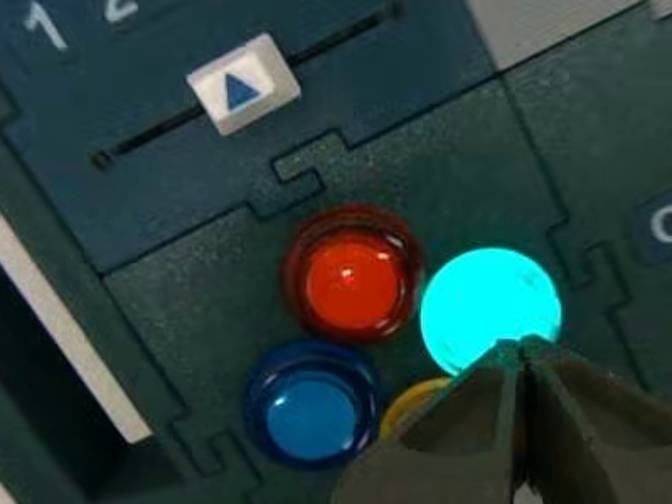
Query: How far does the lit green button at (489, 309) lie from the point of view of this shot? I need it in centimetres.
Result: Around 16.4 centimetres.
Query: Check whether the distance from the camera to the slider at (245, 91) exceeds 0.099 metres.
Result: yes
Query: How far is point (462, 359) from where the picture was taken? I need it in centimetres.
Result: The depth is 16.8 centimetres.
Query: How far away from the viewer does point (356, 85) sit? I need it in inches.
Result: 6.3 inches or so.
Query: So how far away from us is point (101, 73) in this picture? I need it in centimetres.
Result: 16.2 centimetres.
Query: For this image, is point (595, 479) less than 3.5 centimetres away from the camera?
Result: no
